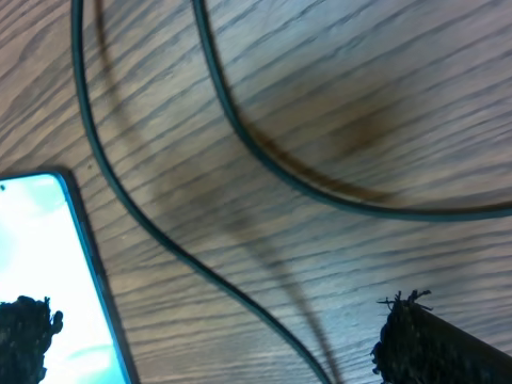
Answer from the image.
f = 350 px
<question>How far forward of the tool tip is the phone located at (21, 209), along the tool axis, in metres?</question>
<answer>Along the gripper's pointing direction, the phone located at (21, 209) lies ahead of the fingertips by 0.084 m.</answer>
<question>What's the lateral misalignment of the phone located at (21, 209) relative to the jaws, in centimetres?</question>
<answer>Lining my fingers up with the phone located at (21, 209) takes a sideways move of 10.3 cm left.</answer>
